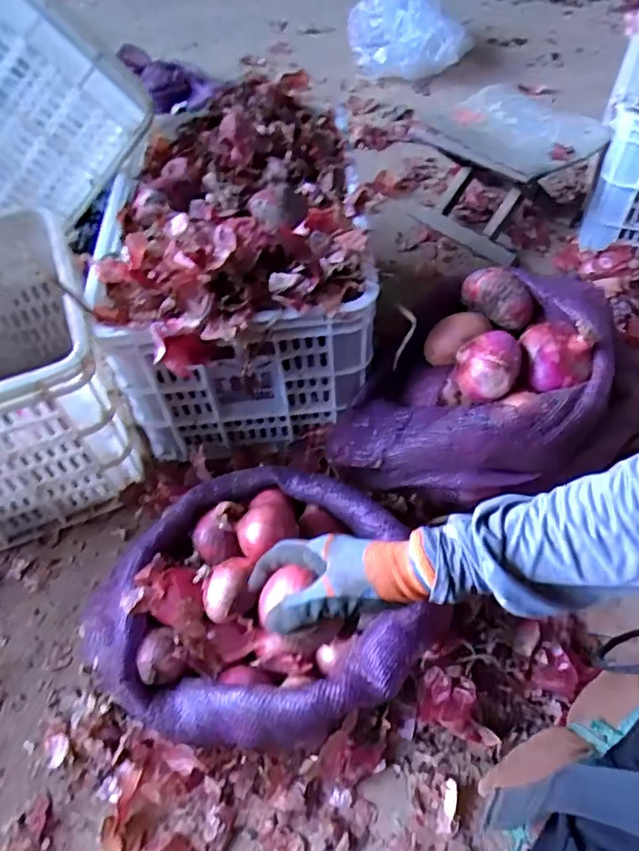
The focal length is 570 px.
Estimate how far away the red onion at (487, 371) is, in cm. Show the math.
Edges: (489, 331), (489, 402)
True size ≈ 8.7 cm
Size in the image = 402 - 331 = 71 px
Depth = focal length · true size / size in the image = 570 · 8.7 / 71 = 69.8 cm
